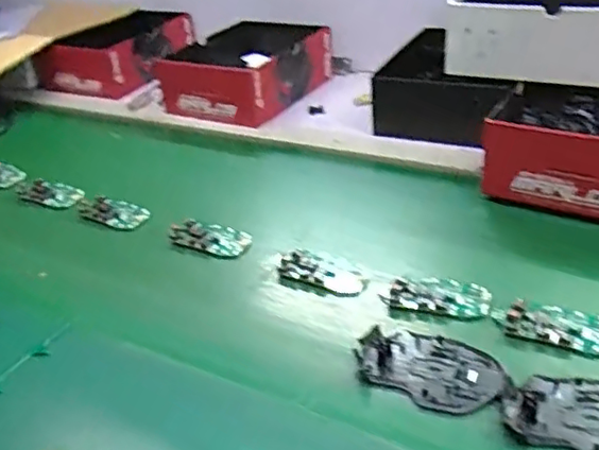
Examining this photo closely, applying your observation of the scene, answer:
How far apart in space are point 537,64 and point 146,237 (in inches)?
19.74

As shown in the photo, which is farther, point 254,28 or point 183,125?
point 254,28

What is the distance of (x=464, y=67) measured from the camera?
77.8 cm

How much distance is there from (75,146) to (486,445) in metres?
0.810

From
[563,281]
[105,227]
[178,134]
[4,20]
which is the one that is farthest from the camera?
[4,20]

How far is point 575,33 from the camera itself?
70.0 cm

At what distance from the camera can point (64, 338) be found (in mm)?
587

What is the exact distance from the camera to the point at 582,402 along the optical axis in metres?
0.468

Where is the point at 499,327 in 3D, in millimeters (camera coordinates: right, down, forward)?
(175, 90, 550)

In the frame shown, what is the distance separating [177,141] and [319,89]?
0.250 m

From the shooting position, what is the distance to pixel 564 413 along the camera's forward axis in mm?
462

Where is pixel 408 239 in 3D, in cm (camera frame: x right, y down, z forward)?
(14.7, 1.9, 84.7)

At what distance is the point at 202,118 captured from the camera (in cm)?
98.6

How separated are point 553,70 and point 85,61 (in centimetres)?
78.6

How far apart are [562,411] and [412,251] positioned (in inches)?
15.45

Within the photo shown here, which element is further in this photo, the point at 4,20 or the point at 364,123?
the point at 4,20

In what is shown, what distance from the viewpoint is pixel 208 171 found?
983 mm

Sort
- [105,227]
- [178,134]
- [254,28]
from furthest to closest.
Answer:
1. [254,28]
2. [178,134]
3. [105,227]

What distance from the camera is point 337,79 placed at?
3.561ft

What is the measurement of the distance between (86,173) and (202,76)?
247 millimetres

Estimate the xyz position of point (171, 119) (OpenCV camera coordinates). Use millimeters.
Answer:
(-212, -175, 1039)

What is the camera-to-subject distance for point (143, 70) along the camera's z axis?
44.74 inches

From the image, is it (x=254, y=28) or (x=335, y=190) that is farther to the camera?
(x=254, y=28)
